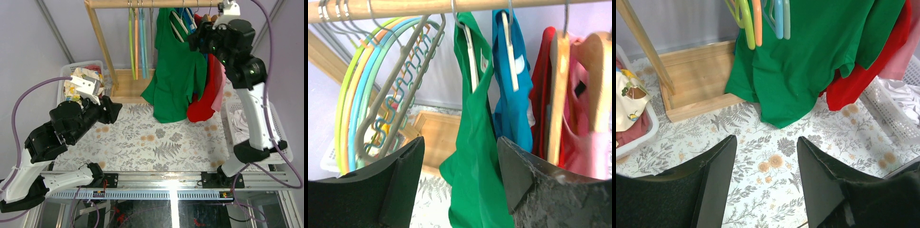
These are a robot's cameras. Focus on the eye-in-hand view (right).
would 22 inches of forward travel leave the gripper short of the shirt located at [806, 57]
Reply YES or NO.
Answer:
NO.
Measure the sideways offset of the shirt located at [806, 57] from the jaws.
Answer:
Right: 4.1 inches.
